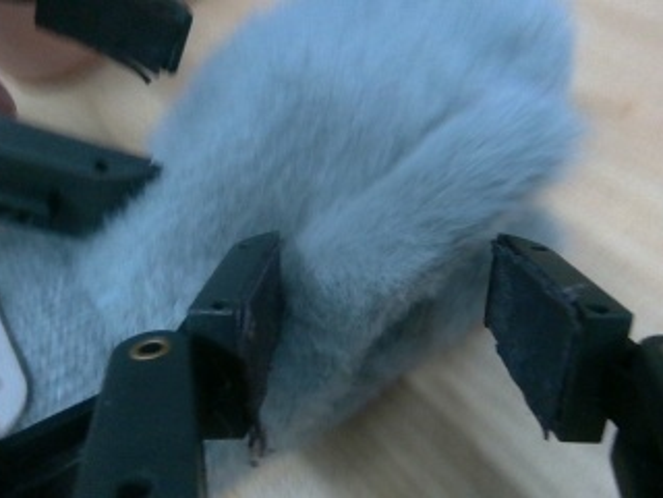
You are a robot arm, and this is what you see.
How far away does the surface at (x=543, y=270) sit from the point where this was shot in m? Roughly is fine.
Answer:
approx. 0.08 metres
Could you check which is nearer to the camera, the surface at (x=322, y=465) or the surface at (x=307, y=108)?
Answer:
the surface at (x=307, y=108)
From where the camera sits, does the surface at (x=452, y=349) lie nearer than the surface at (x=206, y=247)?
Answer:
no
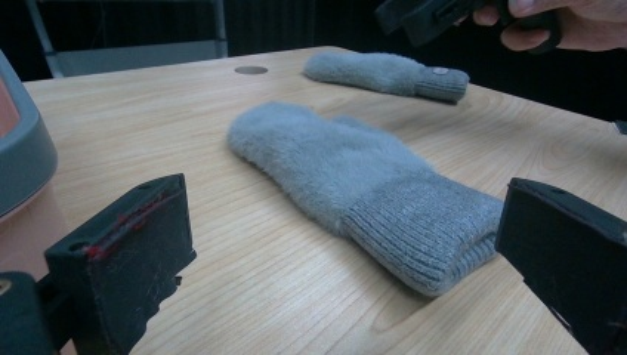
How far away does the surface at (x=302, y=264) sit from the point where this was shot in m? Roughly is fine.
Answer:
approx. 0.17 metres
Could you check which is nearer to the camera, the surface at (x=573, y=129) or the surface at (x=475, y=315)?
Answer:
the surface at (x=475, y=315)
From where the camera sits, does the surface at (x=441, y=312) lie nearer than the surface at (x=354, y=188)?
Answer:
yes
